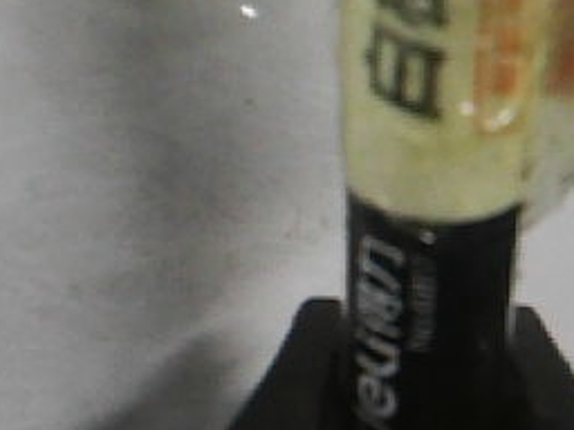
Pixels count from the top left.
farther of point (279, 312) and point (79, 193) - point (279, 312)
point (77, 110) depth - 13.0 centimeters
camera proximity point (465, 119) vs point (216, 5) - point (465, 119)
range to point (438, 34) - 6.6 centimeters
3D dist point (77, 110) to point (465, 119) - 7.0 centimeters
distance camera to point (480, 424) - 8.8 centimeters
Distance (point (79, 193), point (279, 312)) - 3.6 centimeters
